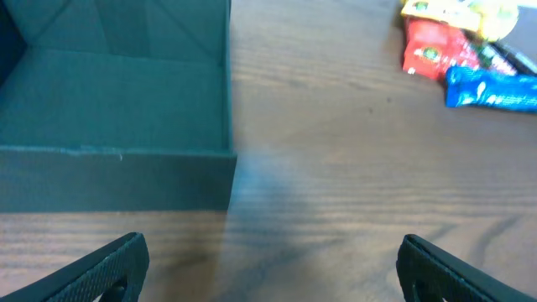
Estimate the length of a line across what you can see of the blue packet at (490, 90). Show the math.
Physical span ≈ 4.4 cm
Endpoints: (490, 106), (492, 71)
Span in the image = √((492 - 490)² + (106 - 71)²) = 35 px
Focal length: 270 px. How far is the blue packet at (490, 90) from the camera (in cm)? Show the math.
Distance = focal length × physical span / span in the image = 270 × 4.4 / 35 = 33.9 cm
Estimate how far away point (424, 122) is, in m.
0.329
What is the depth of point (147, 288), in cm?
17.5
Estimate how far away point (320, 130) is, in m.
0.287
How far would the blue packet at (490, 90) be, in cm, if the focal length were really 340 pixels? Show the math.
Distance = focal length × physical span / span in the image = 340 × 4.4 / 35 = 42.7 cm
